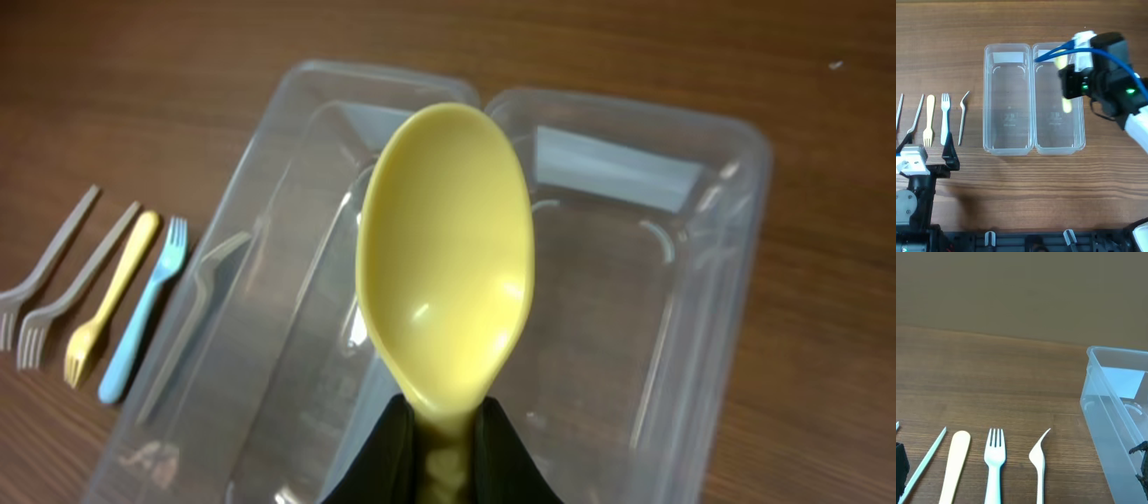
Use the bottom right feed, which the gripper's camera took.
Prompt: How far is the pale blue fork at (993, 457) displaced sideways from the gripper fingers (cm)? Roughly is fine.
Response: left: 4

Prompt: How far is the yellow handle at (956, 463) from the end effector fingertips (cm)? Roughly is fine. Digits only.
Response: 22

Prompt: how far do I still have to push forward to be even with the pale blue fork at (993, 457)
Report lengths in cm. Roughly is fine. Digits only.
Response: 15

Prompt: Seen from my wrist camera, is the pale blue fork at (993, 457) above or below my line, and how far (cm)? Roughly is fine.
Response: down: 16

